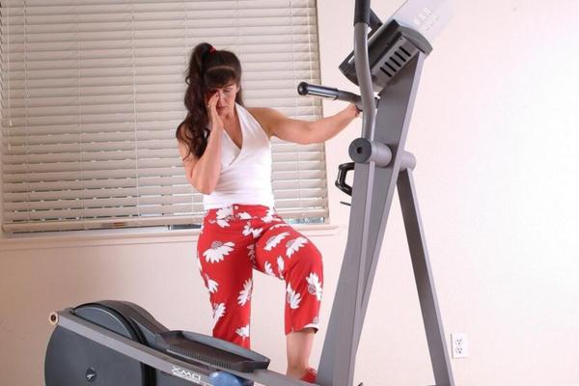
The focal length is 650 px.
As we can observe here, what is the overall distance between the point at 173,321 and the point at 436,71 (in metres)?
1.71

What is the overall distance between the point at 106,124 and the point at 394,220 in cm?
141

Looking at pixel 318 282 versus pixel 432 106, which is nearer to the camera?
pixel 318 282

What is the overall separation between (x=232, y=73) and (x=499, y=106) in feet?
5.13

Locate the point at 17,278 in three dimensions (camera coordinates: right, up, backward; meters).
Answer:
(-1.21, -0.38, -2.91)

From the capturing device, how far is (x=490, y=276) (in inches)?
122

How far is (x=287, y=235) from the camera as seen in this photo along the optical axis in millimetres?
2055

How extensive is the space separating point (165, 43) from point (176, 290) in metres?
1.16

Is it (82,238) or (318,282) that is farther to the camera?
(82,238)

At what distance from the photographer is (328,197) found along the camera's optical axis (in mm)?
3047

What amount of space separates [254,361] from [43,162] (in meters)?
1.70

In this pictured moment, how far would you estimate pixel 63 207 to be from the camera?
3002mm

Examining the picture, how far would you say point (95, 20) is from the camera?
121 inches

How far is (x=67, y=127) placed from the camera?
3.03m

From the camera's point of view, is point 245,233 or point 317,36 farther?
point 317,36

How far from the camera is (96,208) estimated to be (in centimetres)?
301

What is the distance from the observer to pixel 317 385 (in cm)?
162

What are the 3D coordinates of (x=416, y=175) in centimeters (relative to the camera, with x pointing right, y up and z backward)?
(60, 8, -309)

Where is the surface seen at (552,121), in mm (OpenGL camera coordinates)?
(1294, 354, -3215)

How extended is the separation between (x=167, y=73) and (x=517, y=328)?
2.05m

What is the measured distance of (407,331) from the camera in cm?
302
